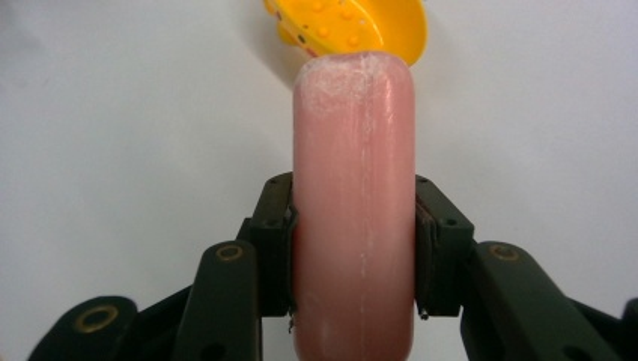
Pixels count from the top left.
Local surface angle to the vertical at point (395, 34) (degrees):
58
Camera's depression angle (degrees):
75
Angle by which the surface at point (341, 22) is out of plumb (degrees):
78
